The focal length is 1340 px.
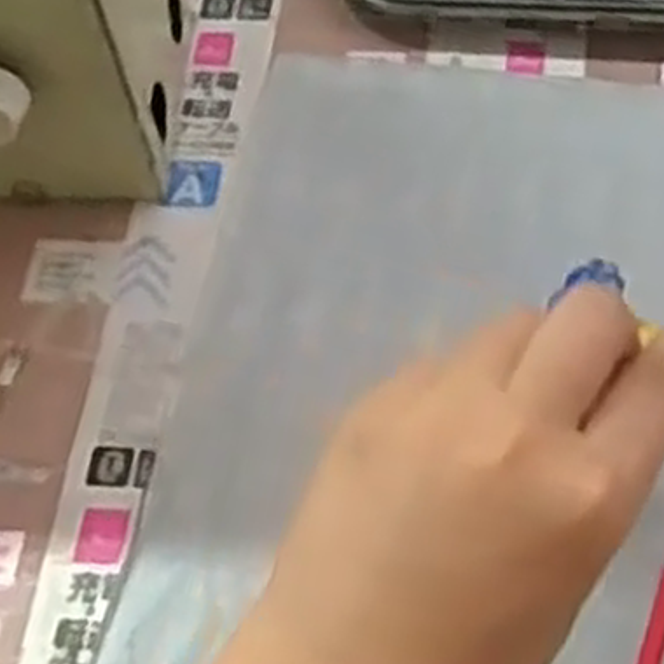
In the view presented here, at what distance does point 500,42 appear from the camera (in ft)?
1.616

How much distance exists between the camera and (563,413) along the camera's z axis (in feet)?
0.980

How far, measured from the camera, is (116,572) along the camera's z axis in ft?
1.348

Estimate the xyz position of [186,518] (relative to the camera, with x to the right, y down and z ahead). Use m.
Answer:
(-0.042, 0.054, 0.415)

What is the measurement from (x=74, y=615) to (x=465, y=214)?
17.4 cm

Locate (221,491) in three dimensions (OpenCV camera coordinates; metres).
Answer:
(-0.032, 0.047, 0.418)

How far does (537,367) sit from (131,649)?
0.159 metres

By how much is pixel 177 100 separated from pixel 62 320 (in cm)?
9.4

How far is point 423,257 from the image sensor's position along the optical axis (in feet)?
1.470

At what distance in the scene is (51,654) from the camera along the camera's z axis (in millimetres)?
401

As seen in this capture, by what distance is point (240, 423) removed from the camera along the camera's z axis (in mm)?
428

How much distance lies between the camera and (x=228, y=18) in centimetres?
51.6

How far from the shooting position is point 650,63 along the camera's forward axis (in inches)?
18.92

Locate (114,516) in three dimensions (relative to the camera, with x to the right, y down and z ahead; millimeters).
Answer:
(-63, 54, 419)

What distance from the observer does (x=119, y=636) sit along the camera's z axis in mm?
401
